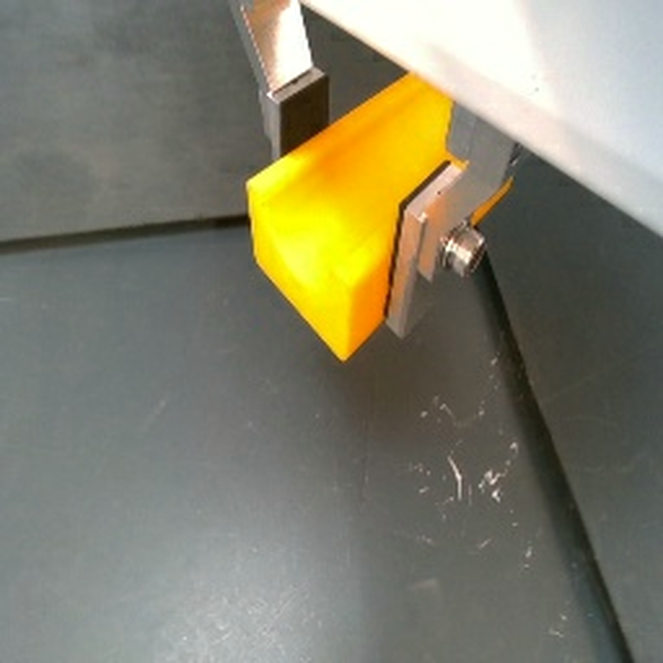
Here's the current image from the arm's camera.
Please give distance of the point at (646, 462) from the point at (516, 293). [inches] Answer in a sentence.
My estimate is 3.0 inches.
What's the 3D distance the point at (91, 291) to the point at (363, 534), in inches? Tell me briefly.
Around 7.1 inches.
what is distance between the point at (392, 550) and the point at (387, 71)
[inches] Tell me briefly.
About 7.5 inches, straight-line.
Is the camera closer to the point at (516, 293) than to the point at (91, 291)?
Yes
Work out how far the point at (387, 71) is from the camera's viewpoint. [inches] Tell me briefly.
9.1 inches from the camera.
In this picture, how far from the camera is the point at (646, 462), in inches? Tell me briefly.
5.7 inches from the camera.
Would you say the point at (363, 534) is behind the point at (159, 94), depth-wise, from the camera's view?
No
